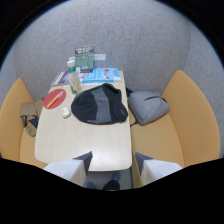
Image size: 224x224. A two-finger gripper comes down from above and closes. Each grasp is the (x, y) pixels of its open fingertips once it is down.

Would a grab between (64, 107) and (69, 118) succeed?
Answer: Yes

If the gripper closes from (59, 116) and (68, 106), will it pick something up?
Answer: Yes

